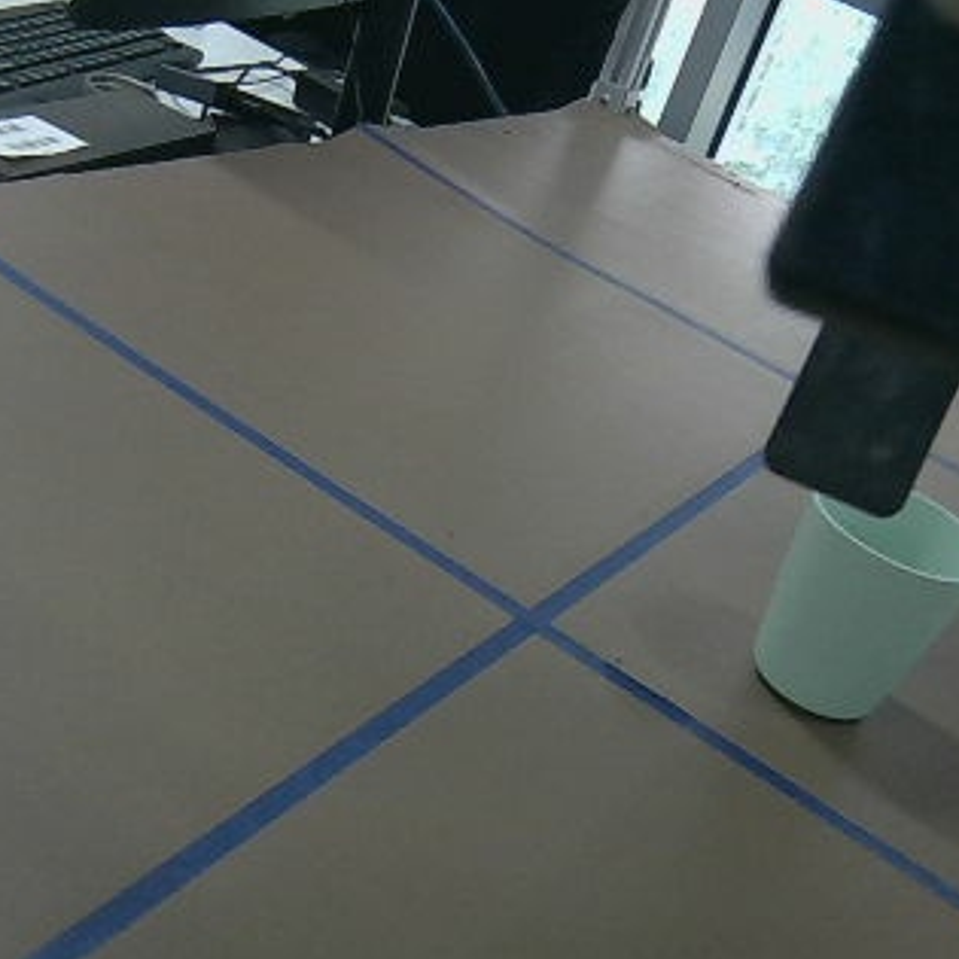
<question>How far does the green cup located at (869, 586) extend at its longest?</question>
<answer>10.5 cm.</answer>
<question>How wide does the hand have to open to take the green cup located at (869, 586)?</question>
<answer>6.6 cm.</answer>
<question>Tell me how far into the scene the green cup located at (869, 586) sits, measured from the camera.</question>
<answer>54.9 cm.</answer>
